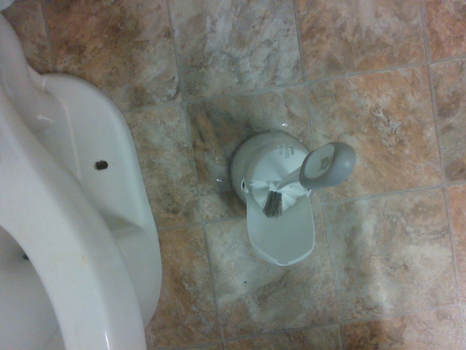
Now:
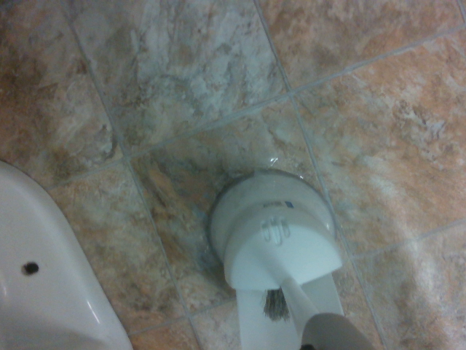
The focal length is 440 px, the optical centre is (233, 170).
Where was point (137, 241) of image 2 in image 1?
[178, 163]
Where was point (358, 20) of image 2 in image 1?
[359, 44]
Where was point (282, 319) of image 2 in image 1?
[273, 217]
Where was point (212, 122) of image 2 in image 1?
[249, 90]
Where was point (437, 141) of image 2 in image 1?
[394, 135]
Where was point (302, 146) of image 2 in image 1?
[306, 120]
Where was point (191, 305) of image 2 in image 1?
[207, 216]
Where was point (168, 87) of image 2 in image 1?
[224, 61]
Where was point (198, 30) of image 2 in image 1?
[253, 26]
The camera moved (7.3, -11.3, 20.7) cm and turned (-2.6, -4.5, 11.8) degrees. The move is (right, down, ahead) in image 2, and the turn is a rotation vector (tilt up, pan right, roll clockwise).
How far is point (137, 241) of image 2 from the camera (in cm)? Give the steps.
In image 1: (178, 163)
Lens distortion: small
Without the rotation = (178, 163) rotated by (2.6, 4.5, -11.8) degrees = (210, 151)
Shift in y = 151 − 241 = -90 px
Pixels from centre = 151 − 170 = -19 px
Depth = (focal length × move down − pixels from centre × move ahead) / shift = (440 × (-11.3) − (-19) × 20.7) / (-90) = (-4972 − (-393.3)) / (-90) = -4578.7 / (-90) = 50.9 cm
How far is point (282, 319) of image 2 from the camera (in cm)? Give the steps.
In image 1: (273, 217)
Lens distortion: small
Without the rotation = (273, 217) rotated by (2.6, 4.5, -11.8) degrees = (315, 185)
Shift in y = 185 − 319 = -134 px
Pixels from centre = 185 − 170 = 15 px
Depth = (focal length × move down − pixels from centre × move ahead) / shift = (440 × (-11.3) − 15 × 20.7) / (-134) = (-4972 − 310.5) / (-134) = -5282.5 / (-134) = 39.4 cm
